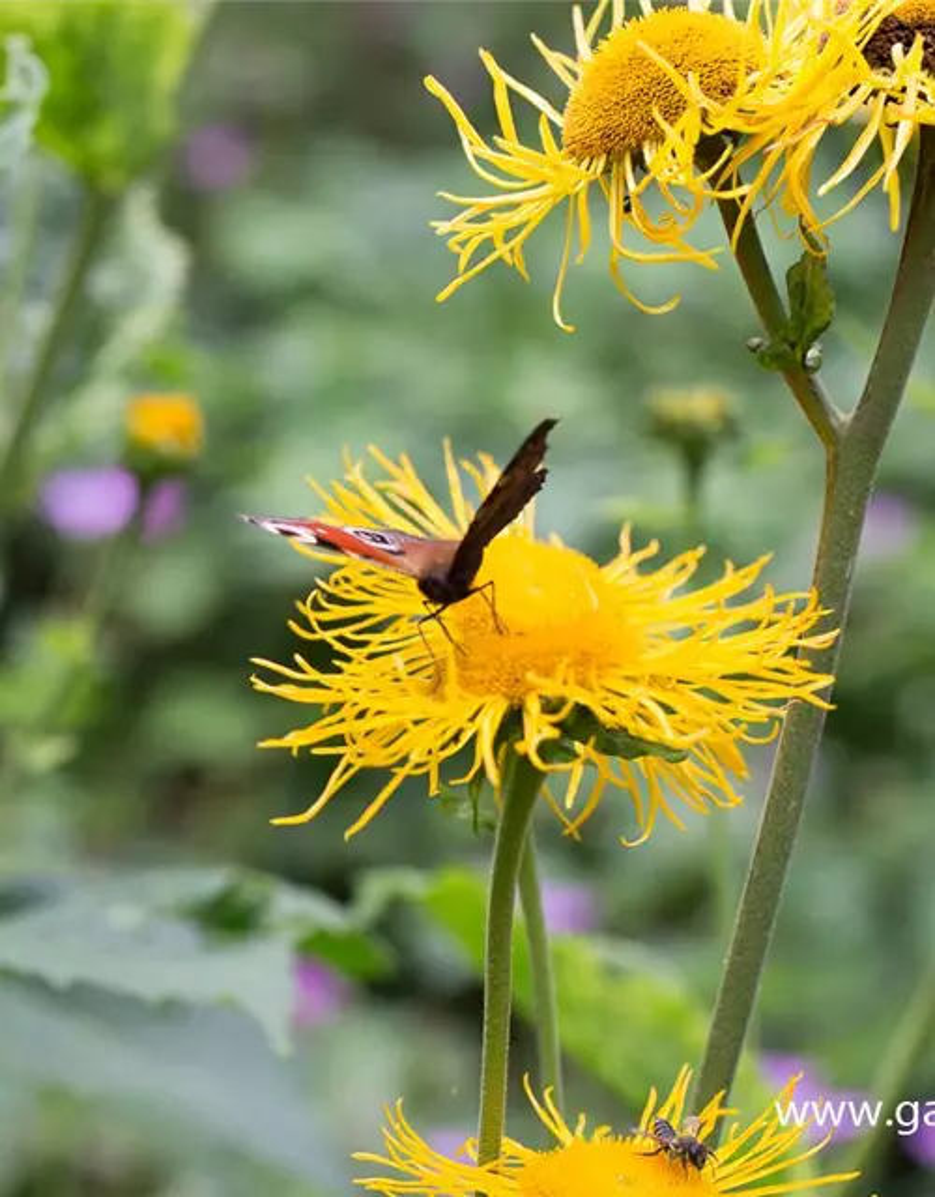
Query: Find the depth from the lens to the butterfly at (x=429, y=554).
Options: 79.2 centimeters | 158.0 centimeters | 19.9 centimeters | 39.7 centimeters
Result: 39.7 centimeters
